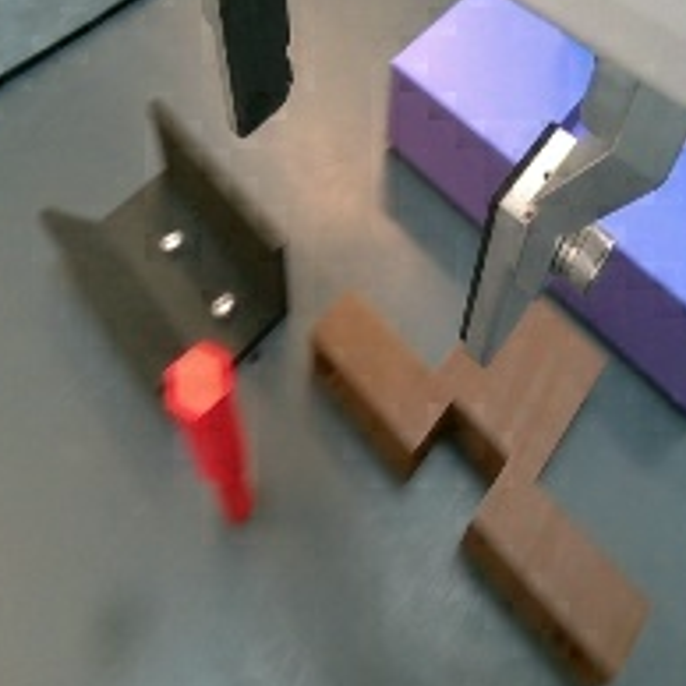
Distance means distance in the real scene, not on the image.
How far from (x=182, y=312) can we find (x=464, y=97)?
19.4cm

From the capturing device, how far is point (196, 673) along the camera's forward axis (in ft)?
0.823

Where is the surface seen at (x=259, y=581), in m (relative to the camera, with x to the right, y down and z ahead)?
(-0.040, 0.086, 0.268)

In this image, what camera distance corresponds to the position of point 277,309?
1.056ft

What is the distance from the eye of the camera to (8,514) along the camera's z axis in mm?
277

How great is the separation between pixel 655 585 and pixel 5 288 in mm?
382

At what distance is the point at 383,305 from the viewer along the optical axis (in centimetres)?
33.3

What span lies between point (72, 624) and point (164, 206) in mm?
189

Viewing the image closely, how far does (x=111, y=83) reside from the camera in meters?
0.408

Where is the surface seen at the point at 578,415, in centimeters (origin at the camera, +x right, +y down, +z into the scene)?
(13.0, 3.0, 30.7)

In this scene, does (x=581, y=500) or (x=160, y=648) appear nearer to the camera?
(x=160, y=648)

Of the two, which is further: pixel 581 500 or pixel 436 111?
pixel 436 111

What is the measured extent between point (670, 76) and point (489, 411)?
8.54 inches

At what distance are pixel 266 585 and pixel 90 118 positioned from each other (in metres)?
0.286

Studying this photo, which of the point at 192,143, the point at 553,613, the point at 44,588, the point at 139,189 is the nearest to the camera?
the point at 553,613

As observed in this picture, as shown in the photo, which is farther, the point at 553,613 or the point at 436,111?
the point at 436,111

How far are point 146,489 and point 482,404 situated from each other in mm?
174

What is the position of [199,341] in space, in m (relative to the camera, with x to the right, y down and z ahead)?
(-0.082, -0.001, 0.313)

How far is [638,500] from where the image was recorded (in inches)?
11.36

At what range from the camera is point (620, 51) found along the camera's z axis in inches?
2.64

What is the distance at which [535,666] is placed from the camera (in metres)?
0.256

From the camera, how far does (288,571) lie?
0.270 metres

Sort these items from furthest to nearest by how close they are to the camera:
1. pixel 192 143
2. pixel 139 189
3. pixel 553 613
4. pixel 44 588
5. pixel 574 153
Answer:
1. pixel 139 189
2. pixel 192 143
3. pixel 44 588
4. pixel 553 613
5. pixel 574 153
